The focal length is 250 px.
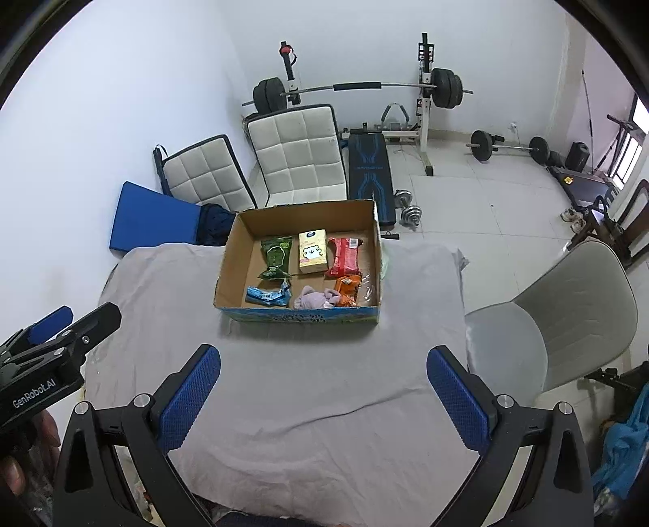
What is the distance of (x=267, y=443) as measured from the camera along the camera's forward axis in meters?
0.413

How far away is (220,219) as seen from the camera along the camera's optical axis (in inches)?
42.97

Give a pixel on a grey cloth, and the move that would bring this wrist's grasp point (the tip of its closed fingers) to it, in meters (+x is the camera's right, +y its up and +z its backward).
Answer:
[324, 365], offset (-0.002, -0.150, -0.354)

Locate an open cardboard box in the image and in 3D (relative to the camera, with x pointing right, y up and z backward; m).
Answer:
(228, 259), at (-0.222, 0.032, -0.545)

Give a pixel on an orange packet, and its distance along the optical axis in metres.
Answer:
(348,288), 0.504 metres

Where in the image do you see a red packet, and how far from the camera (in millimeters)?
(345,257), 558 millimeters

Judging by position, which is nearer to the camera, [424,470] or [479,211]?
[424,470]

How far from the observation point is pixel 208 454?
0.403 meters

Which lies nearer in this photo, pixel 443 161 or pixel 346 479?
pixel 346 479

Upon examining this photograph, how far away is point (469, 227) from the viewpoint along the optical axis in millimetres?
1397

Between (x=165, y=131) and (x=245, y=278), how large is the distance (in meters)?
1.011

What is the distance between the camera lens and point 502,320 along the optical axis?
0.702m

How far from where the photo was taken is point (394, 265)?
56.9 centimetres

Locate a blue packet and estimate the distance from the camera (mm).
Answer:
[267,293], 563 mm

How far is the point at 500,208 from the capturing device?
4.692 ft

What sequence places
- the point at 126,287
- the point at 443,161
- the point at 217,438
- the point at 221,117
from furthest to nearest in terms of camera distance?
the point at 443,161 → the point at 221,117 → the point at 126,287 → the point at 217,438

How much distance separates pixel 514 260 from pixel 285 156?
4.769 ft

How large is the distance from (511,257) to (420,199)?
0.730m

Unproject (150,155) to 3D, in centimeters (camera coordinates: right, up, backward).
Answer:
(-82.5, 55.7, -86.4)

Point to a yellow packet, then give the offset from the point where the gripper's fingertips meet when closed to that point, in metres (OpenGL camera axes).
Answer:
(312, 250), offset (-0.030, 0.089, -0.438)

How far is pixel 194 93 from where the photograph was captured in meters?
1.054

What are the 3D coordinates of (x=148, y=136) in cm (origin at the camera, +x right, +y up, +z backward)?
(-83.3, 64.8, -81.9)

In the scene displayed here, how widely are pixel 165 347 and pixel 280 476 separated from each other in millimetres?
437
